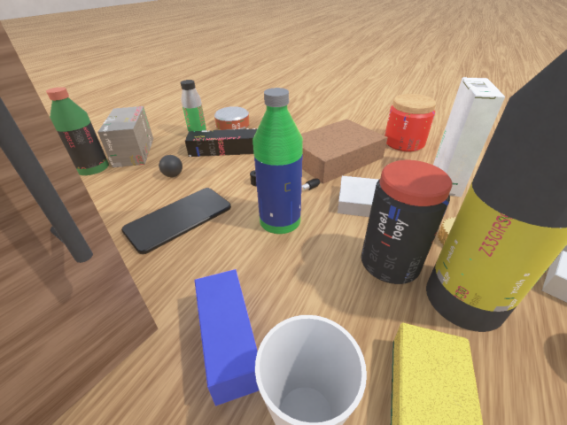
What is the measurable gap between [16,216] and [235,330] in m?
0.20

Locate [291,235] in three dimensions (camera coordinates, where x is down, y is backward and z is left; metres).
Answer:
(0.035, -0.463, -0.011)

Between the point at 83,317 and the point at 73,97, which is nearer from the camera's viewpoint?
the point at 83,317

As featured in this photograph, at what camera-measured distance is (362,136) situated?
61.2 cm

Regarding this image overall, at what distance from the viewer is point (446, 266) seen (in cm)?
33.1

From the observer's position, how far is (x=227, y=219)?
1.627ft

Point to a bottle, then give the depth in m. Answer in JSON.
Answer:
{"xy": [192, 106], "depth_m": 0.676}

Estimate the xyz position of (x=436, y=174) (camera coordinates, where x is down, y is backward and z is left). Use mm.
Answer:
(-40, -329, -164)

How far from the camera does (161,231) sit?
463mm

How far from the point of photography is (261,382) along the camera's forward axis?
20.4 cm

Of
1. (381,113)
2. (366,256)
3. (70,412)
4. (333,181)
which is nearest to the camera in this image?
(70,412)

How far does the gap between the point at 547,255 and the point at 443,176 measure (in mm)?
113

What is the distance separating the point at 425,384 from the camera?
0.859 feet

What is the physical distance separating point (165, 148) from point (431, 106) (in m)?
0.57

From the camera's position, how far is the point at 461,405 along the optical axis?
0.817ft

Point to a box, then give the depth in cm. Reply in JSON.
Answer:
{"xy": [340, 150], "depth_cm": 57.1}

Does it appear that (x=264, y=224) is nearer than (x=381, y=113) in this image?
Yes

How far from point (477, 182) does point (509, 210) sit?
0.121 feet

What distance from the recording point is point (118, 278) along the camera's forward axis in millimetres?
275
